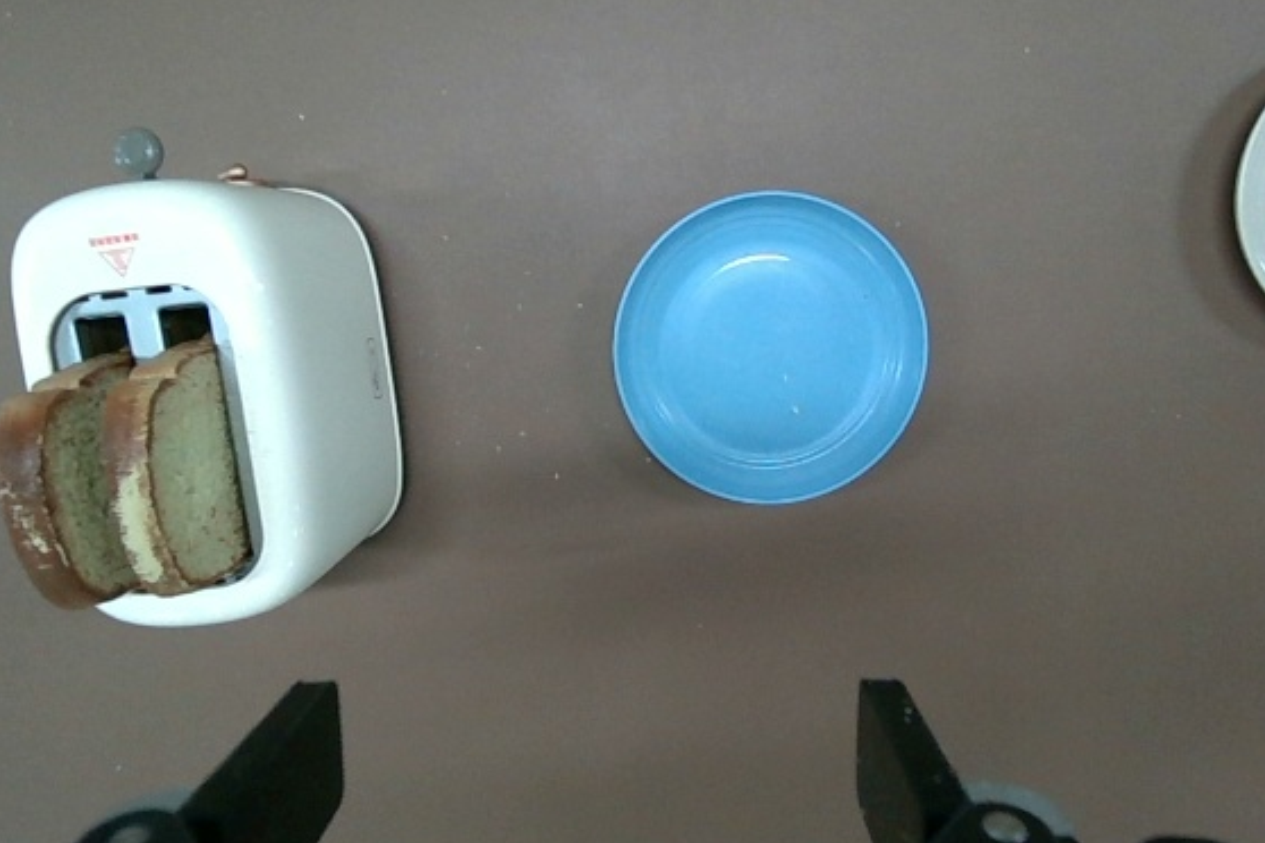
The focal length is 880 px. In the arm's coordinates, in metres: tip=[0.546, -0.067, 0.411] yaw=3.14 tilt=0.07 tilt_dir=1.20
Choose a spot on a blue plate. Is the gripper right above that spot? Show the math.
Blue plate: pixel (769, 347)
Where the gripper would land: (659, 363)
Offset right in the image ≈ 0.072 m
Offset up in the image ≈ 0.009 m
Image right, in the arm's axes = (cos(yaw), sin(yaw)) = (cos(3.14), sin(3.14)) = (-1.000, 0.002)
Image up, in the arm's axes = (-sin(yaw), cos(yaw)) = (-0.002, -1.000)
Move = offset right × image right + offset up × image up = 0.072 × (-1.000, 0.002) + 0.009 × (-0.002, -1.000) = (-0.072, -0.009) m
Goal = tip + move = (0.546, -0.067) + (-0.072, -0.009) = (0.474, -0.076) m
Length of the move = √((-0.072)² + (-0.009)²) = 0.073 m
Lined up (within 0.02 m)? 0.073 ≥ 0.02, so no
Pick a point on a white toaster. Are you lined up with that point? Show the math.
White toaster: pixel (313, 336)
Where the gripper would land: (659, 363)
Offset right in the image ≈ -0.178 m
Offset up in the image ≈ 0.035 m
Image right, in the arm's axes = (cos(yaw), sin(yaw)) = (cos(3.14), sin(3.14)) = (-1.000, 0.002)
Image up, in the arm's axes = (-sin(yaw), cos(yaw)) = (-0.002, -1.000)
Move = offset right × image right + offset up × image up = -0.178 × (-1.000, 0.002) + 0.035 × (-0.002, -1.000) = (0.178, -0.035) m
Goal = tip + move = (0.546, -0.067) + (0.178, -0.035) = (0.724, -0.102) m
Length of the move = √(0.178² + (-0.035)²) = 0.181 m
Lined up (within 0.02 m)? 0.181 ≥ 0.02, so no
